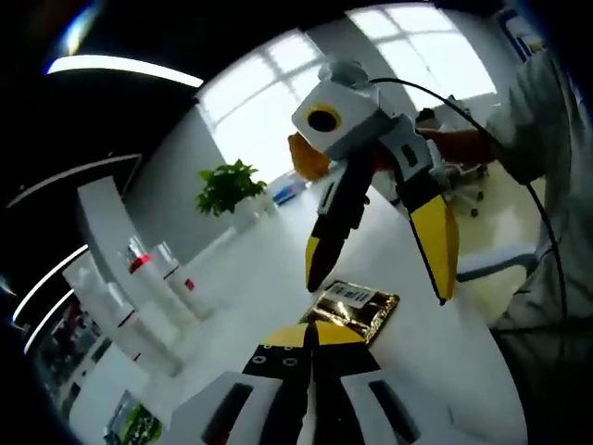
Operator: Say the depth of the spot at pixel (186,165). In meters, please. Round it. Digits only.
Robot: 2.30
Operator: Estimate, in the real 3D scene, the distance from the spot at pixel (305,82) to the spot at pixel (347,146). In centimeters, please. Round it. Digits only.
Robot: 242
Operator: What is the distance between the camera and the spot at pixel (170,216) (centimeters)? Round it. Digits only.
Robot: 260
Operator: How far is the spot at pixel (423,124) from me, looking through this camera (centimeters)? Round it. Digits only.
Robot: 162
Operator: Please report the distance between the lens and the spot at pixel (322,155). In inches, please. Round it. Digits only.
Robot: 47
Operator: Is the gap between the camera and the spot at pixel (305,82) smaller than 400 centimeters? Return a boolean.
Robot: true
